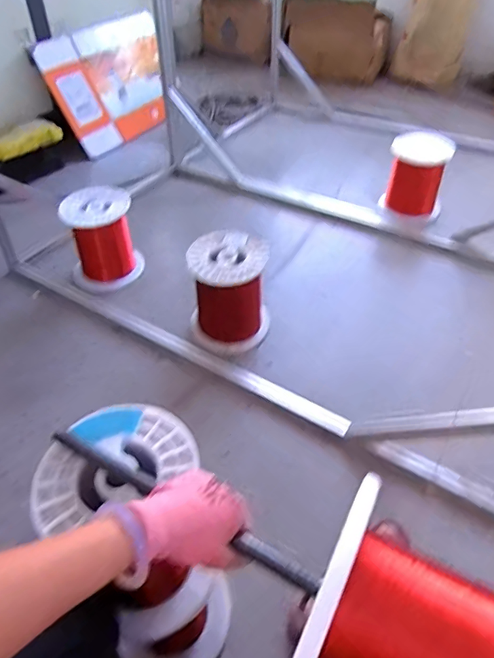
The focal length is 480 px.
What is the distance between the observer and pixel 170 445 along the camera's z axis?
1.788ft

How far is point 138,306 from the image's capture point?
1.489 metres

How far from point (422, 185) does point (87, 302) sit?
115.9cm

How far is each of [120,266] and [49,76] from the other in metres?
0.988

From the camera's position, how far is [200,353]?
119.8cm

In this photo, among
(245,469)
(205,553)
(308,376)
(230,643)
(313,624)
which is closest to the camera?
(313,624)

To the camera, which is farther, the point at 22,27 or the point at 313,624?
the point at 22,27

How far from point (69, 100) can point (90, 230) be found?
0.889m

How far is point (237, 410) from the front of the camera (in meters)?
1.085

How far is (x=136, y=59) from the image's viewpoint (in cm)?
205.4

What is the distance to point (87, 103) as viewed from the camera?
6.255 ft

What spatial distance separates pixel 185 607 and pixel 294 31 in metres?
2.689

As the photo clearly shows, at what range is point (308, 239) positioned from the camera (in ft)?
5.160

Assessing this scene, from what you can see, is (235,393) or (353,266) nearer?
(235,393)

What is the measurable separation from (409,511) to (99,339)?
2.712 feet

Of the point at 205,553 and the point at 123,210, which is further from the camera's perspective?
the point at 123,210

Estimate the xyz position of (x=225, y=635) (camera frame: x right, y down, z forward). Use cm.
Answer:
(-3.4, 47.3, 78.5)

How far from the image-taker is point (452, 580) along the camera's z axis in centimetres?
39.5

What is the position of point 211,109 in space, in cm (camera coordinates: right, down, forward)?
(-17.6, -108.4, 225.7)

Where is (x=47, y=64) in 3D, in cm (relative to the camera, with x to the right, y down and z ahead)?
(-80.4, -106.6, 180.5)

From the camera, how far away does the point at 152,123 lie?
217.6cm

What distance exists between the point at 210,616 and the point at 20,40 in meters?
1.972

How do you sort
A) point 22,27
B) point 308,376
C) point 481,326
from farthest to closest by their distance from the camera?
point 22,27
point 481,326
point 308,376
